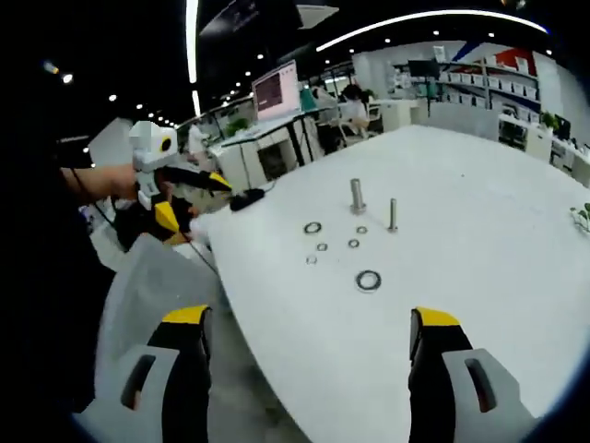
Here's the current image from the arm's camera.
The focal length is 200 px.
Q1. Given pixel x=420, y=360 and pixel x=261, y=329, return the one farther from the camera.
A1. pixel x=261, y=329

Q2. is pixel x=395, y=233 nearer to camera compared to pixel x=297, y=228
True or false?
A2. True.

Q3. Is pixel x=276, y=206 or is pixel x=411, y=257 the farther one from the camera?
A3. pixel x=276, y=206

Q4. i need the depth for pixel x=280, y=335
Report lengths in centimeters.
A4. 21.5

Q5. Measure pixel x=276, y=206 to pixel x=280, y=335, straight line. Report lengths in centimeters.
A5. 28.8

